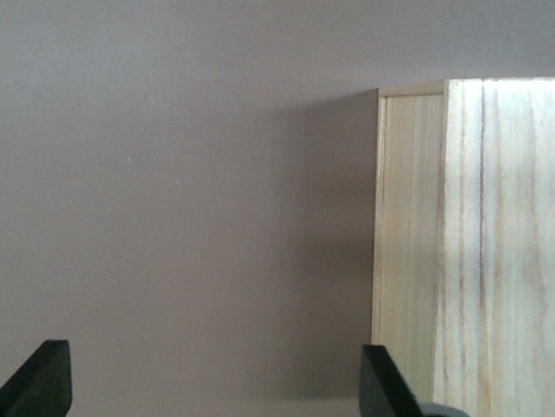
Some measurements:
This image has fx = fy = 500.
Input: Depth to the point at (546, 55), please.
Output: Estimated at 61.5 centimetres.
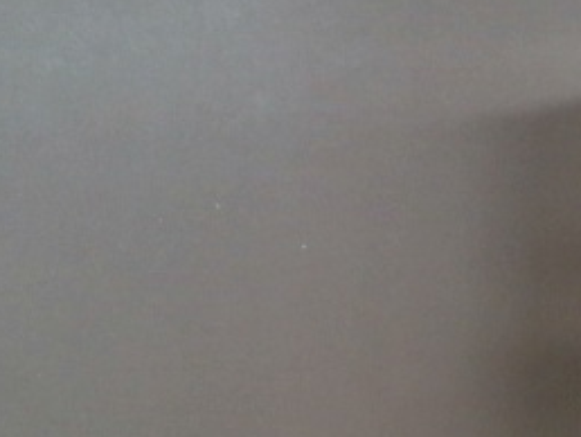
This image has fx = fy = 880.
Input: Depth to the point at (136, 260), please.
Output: Estimated at 64.1 centimetres.
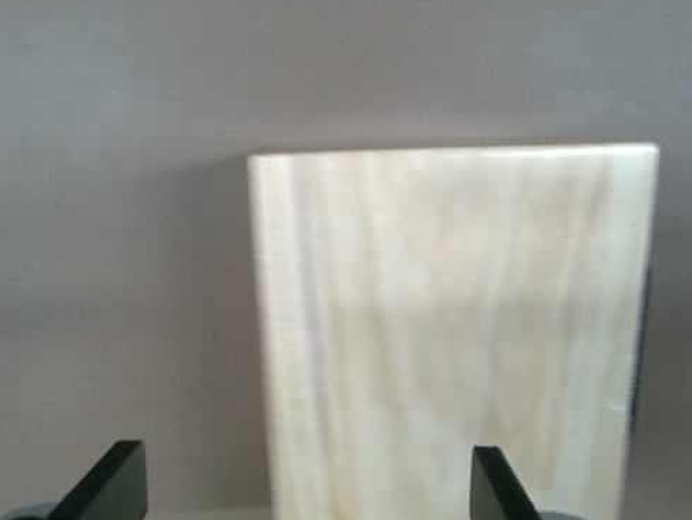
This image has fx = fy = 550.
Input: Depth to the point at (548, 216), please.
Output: Estimated at 36.0 centimetres.
